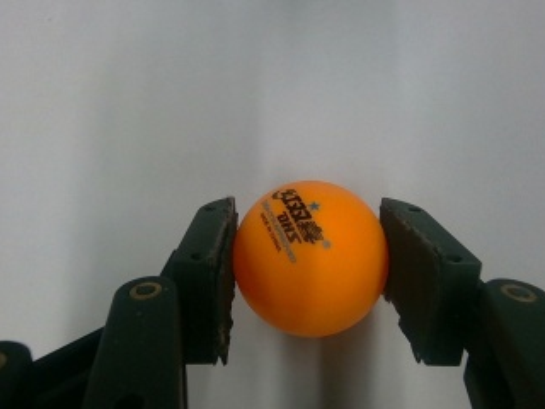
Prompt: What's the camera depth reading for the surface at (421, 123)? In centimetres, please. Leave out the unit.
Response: 13.0

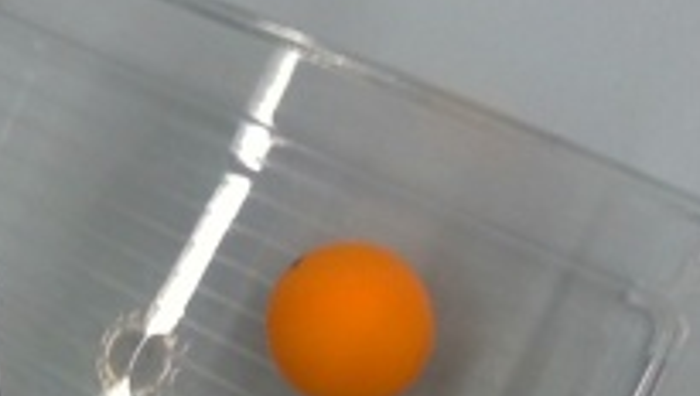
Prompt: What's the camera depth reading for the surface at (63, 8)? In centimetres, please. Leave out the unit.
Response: 24.1

